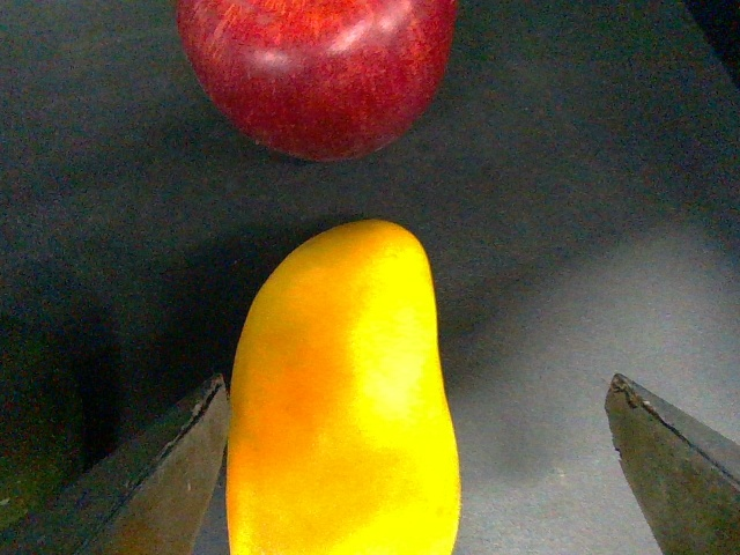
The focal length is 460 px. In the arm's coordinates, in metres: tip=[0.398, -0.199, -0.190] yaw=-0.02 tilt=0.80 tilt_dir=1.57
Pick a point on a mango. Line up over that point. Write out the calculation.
Mango: pixel (342, 465)
Going straight down, the gripper lands at: (403, 388)
Gap right in the picture: about -0.014 m
Gap up in the picture: about -0.017 m
Picture right, in the arm's axes = (cos(yaw), sin(yaw)) = (cos(-0.02), sin(-0.02)) = (1.000, -0.020)
Picture up, in the arm's axes = (-sin(yaw), cos(yaw)) = (0.020, 1.000)
Move = gap right * picture right + gap up * picture up = -0.014 * (1.000, -0.020) + (-0.017) * (0.020, 1.000) = (-0.014, -0.017) m
New position = tip + move = (0.398, -0.199) + (-0.014, -0.017) = (0.384, -0.216) m
Length of the move = sqrt((-0.014)^2 + (-0.017)^2) = 0.022 m
Already lined up (within 0.02 m)? 0.022 >= 0.02, so no
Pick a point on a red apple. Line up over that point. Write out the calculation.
Red apple: pixel (325, 80)
Going straight down, the gripper lands at: (403, 388)
Gap right in the picture: about -0.021 m
Gap up in the picture: about 0.079 m
Picture right, in the arm's axes = (cos(yaw), sin(yaw)) = (cos(-0.02), sin(-0.02)) = (1.000, -0.020)
Picture up, in the arm's axes = (-sin(yaw), cos(yaw)) = (0.020, 1.000)
Move = gap right * picture right + gap up * picture up = -0.021 * (1.000, -0.020) + 0.079 * (0.020, 1.000) = (-0.019, 0.079) m
New position = tip + move = (0.398, -0.199) + (-0.019, 0.079) = (0.379, -0.120) m
Length of the move = sqrt((-0.019)^2 + 0.079^2) = 0.081 m
Already lined up (within 0.02 m)? 0.081 >= 0.02, so no
